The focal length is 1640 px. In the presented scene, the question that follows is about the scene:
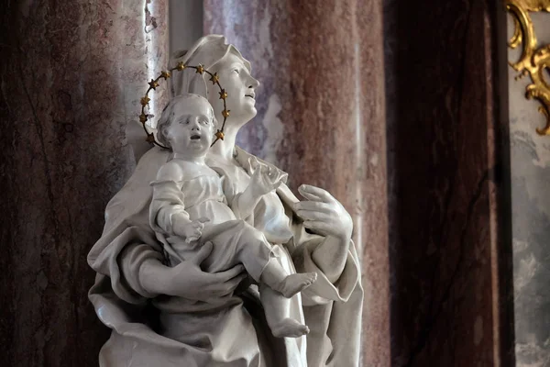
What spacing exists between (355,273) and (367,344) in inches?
88.5

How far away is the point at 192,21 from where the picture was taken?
8.17 meters

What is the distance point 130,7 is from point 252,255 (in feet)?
5.57

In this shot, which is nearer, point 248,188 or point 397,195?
point 248,188

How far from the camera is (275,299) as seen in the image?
462cm

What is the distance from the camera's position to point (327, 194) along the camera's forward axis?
517 cm

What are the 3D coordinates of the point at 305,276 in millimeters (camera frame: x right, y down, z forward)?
(85, 256, 4510)

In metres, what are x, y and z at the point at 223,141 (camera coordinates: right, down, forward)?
(-0.17, -0.14, 5.40)

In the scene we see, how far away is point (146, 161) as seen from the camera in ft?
16.8

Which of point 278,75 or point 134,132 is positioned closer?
point 134,132

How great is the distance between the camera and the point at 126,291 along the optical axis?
190 inches

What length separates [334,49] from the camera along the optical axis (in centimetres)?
738

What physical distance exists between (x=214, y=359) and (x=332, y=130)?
114 inches

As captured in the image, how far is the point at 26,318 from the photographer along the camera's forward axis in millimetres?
5604

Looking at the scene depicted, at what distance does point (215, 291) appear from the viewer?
458 cm

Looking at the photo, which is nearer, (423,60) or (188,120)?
(188,120)

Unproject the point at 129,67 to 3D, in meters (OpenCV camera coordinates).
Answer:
(-0.52, -0.42, 5.91)

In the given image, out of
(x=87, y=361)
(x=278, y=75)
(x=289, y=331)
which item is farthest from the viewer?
(x=278, y=75)

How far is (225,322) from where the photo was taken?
15.4 ft

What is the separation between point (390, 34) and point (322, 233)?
2.86 metres

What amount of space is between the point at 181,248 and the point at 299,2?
9.17 feet

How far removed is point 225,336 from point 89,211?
115 centimetres

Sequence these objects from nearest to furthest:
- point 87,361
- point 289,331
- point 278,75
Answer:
point 289,331 < point 87,361 < point 278,75
